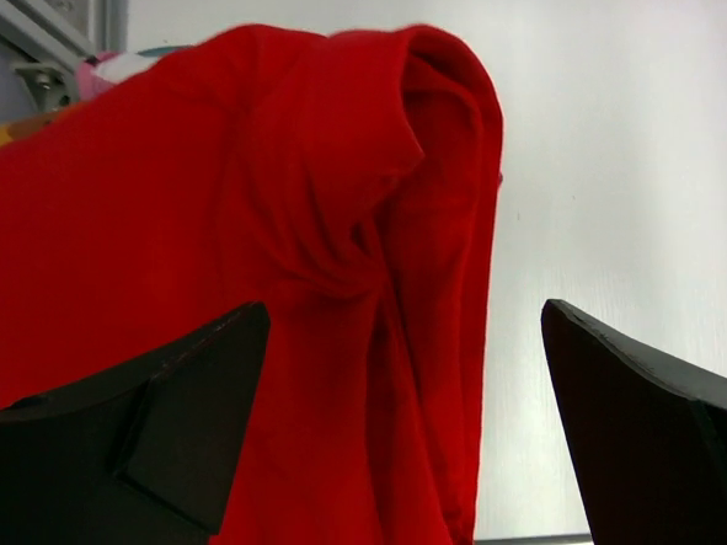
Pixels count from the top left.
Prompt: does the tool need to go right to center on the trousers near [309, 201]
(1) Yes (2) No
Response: 2

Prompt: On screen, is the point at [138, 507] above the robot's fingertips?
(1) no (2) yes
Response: 1

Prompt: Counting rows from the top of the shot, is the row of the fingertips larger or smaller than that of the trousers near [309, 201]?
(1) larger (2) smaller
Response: 1

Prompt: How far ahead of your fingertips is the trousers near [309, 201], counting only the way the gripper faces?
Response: 0.014 meters.

